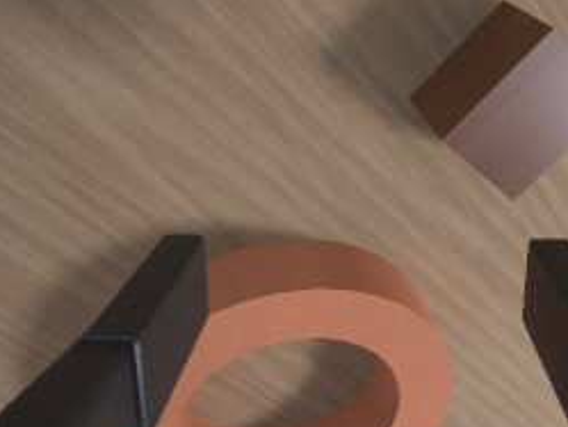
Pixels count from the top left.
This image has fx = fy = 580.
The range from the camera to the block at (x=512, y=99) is 0.142 m.
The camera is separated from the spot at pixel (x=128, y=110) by 0.161 m.
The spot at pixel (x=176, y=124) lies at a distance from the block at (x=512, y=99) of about 0.092 m.
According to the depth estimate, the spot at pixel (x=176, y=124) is 0.165 m from the camera.
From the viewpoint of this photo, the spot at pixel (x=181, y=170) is 0.174 m away.
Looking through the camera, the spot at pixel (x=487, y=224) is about 0.203 m away.
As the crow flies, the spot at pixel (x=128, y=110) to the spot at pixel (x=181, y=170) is 0.023 m.
